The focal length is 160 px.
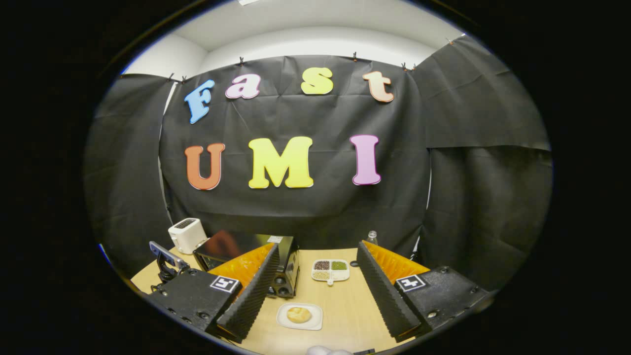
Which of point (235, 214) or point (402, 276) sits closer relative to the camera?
point (402, 276)

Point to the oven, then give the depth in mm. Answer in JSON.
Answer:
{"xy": [283, 266], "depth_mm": 380}

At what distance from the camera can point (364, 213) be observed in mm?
818

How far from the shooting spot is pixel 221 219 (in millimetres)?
775

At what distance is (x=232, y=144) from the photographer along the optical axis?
766mm

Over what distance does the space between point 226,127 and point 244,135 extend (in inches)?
5.26

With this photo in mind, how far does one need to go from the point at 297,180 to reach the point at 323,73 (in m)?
0.79

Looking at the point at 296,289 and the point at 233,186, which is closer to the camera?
the point at 296,289

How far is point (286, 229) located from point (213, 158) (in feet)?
2.01

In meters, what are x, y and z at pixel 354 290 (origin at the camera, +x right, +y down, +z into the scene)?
(0.143, 0.465, 0.438)

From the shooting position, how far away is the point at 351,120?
79.7 centimetres

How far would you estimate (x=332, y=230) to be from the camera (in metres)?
0.82

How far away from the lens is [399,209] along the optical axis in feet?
2.69

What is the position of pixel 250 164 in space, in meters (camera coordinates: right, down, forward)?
(-0.354, -0.098, 0.787)

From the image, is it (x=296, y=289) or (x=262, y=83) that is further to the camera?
(x=262, y=83)

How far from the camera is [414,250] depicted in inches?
33.99

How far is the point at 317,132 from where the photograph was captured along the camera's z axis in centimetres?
80.3

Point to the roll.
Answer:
[298, 314]

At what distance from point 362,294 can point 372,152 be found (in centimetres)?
76.0
